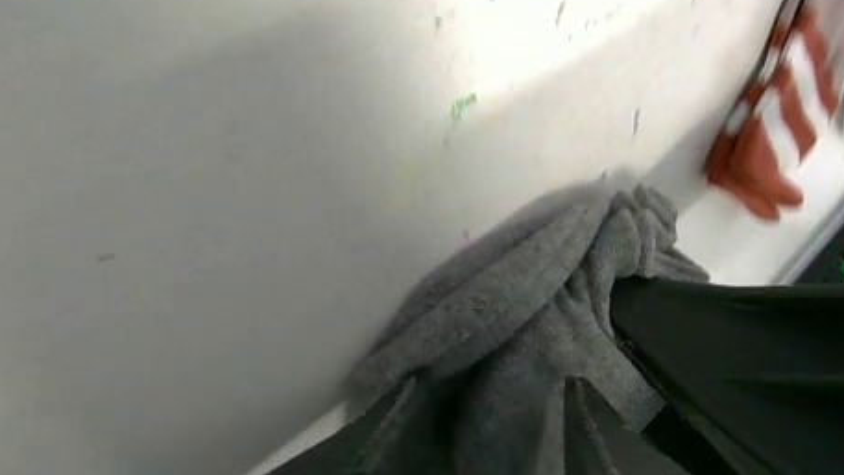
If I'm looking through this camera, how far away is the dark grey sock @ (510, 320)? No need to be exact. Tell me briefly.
In camera coordinates, the dark grey sock @ (510, 320) has a depth of 6 inches.
